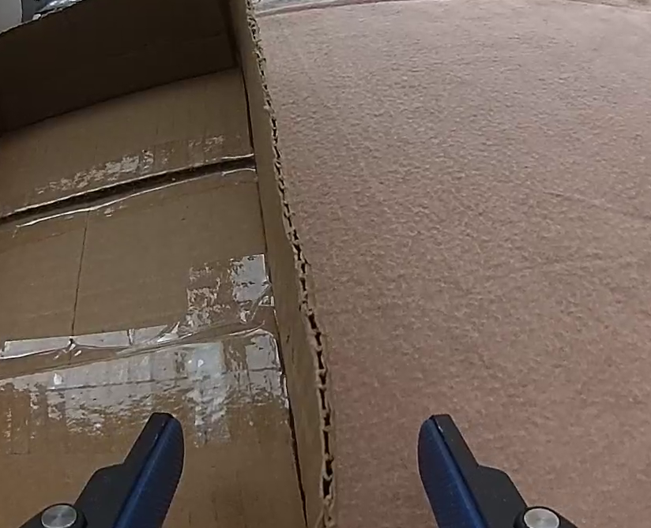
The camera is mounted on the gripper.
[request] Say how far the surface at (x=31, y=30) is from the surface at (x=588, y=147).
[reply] 28.4cm
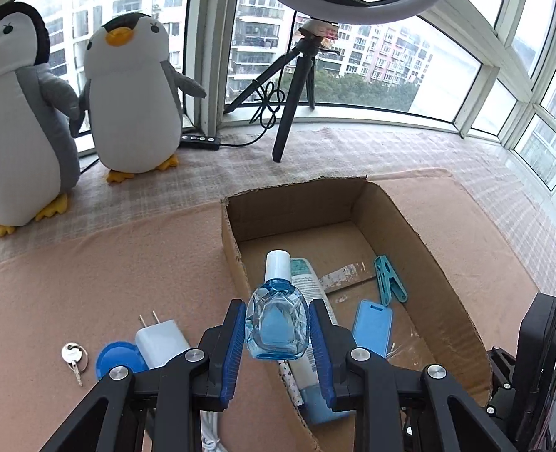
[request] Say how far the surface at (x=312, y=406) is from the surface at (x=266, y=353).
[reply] 8.4cm
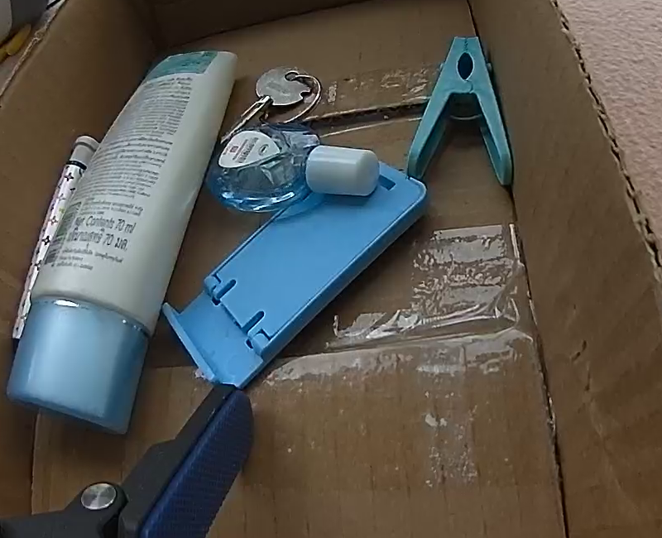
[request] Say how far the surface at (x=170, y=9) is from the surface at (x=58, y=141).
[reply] 9.0cm
